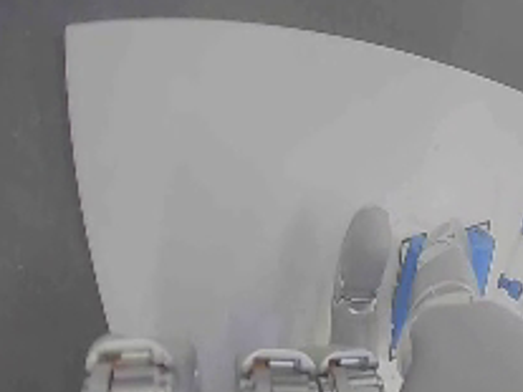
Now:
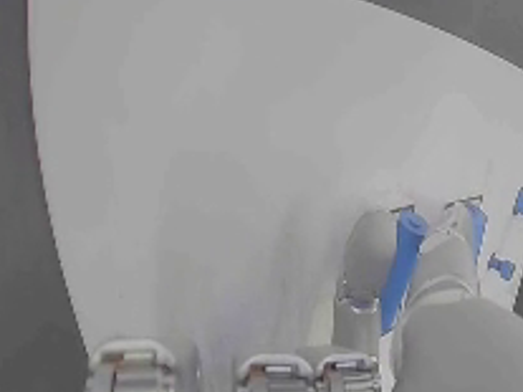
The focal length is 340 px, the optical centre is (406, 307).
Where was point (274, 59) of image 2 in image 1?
[293, 99]
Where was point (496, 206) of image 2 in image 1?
[504, 227]
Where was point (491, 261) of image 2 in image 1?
[500, 281]
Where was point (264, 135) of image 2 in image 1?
[284, 170]
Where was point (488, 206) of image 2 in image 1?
[496, 228]
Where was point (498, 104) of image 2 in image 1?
[504, 130]
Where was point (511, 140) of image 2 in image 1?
[517, 163]
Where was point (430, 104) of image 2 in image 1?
[439, 134]
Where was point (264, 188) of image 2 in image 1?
[285, 219]
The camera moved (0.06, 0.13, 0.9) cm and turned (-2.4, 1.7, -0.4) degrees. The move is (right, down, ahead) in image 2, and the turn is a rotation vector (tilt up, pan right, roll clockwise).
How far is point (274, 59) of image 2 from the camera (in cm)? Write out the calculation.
Match in image 1: (293, 99)
Lens distortion: too large to triangulate
Depth by eye ≈ 9.6 cm
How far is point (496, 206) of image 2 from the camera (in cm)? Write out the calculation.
Match in image 1: (504, 227)
Lens distortion: too large to triangulate
Depth by eye ≈ 26.1 cm
